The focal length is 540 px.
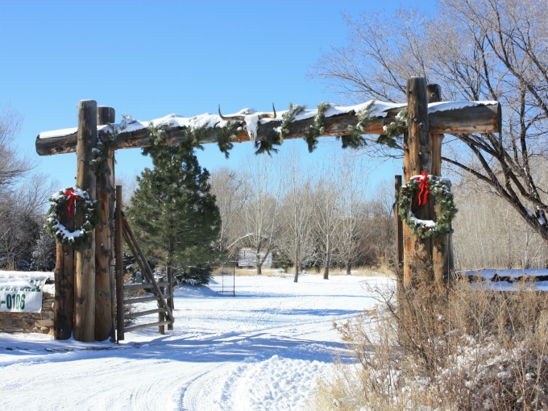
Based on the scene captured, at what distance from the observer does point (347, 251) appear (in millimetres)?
39512

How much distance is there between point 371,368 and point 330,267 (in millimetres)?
38452

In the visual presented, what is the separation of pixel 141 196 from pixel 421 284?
1324cm

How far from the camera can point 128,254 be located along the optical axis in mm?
23383

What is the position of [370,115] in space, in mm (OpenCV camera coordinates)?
(1486, -1386, 8393)

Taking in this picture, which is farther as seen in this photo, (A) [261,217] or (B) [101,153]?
(A) [261,217]

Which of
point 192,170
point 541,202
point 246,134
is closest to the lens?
point 246,134

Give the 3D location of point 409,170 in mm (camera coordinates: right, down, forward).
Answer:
(2050, -529, 8211)

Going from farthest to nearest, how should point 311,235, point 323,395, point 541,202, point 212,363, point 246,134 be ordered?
1. point 311,235
2. point 541,202
3. point 246,134
4. point 212,363
5. point 323,395

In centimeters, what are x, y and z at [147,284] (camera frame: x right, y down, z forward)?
(-258, 161, 1108)

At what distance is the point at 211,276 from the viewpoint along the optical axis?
28.5m

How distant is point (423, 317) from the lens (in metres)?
5.27

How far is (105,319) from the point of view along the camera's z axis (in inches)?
375

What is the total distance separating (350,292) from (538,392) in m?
21.7

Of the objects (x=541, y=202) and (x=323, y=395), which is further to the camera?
(x=541, y=202)

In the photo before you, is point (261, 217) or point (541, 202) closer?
point (541, 202)

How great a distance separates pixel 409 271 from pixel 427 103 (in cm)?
255

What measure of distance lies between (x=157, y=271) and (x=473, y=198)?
15.6 metres

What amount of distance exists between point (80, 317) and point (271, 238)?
33.0 m

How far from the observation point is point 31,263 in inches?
950

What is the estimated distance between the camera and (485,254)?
27.4 meters

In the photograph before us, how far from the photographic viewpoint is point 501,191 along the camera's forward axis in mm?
12847

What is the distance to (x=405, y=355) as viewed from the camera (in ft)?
17.3
